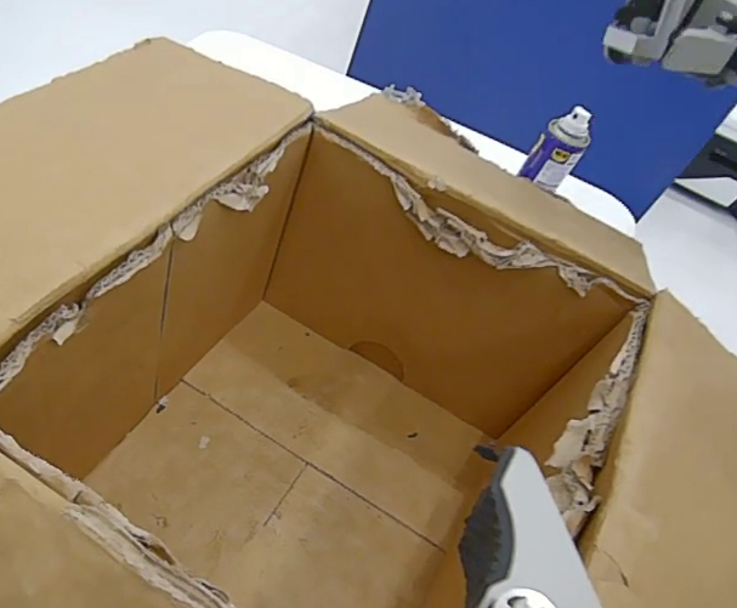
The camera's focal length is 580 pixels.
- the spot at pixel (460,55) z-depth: 120.2 cm.
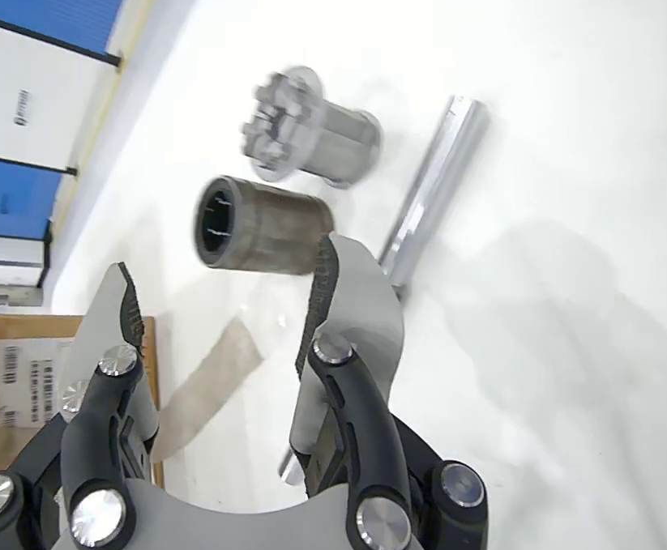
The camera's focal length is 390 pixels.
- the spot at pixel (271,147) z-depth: 18.3 cm.
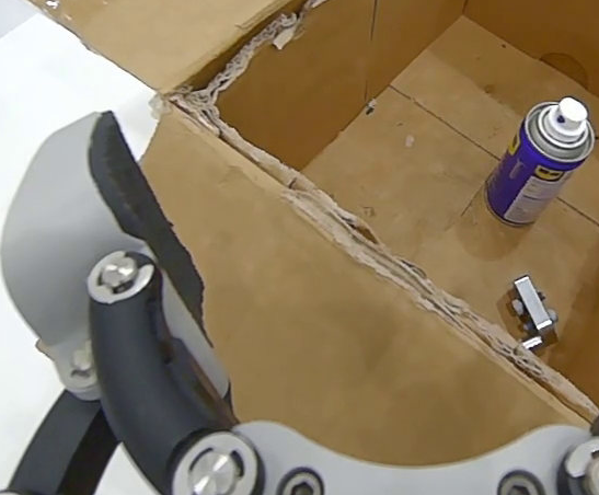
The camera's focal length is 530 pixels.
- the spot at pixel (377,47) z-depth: 33.6 cm.
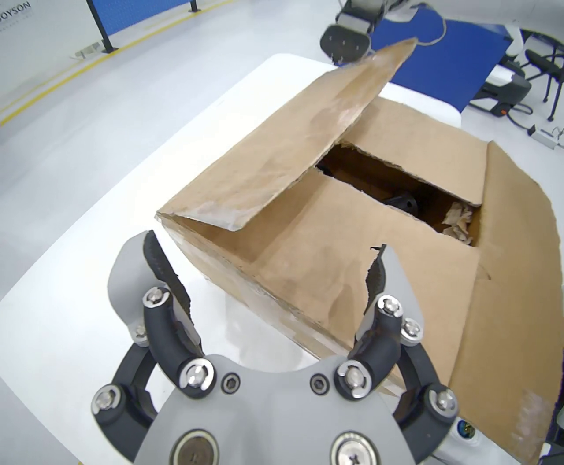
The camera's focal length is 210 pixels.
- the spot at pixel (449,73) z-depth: 78.6 cm.
